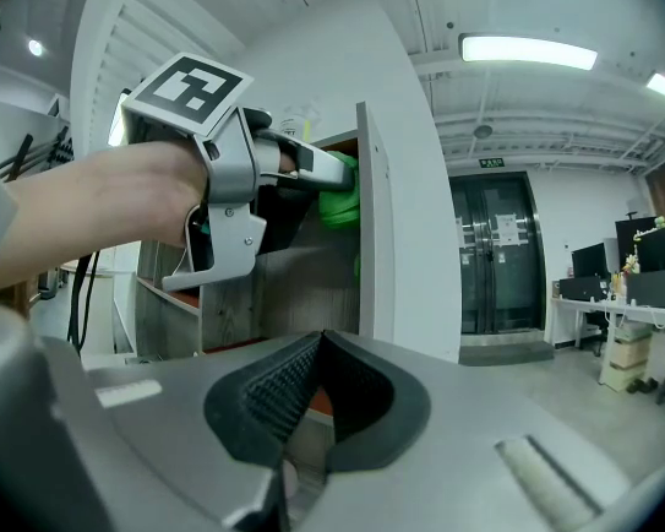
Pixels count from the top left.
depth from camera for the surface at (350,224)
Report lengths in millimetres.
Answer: 190 mm.
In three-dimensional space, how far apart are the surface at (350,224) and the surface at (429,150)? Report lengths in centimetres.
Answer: 20.7 cm.
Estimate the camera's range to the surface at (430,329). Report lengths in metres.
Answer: 0.235 m.
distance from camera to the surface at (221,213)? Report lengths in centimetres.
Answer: 10.1 cm.
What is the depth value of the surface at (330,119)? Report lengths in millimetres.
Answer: 331 mm.
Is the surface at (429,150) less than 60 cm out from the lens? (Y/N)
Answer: Y.
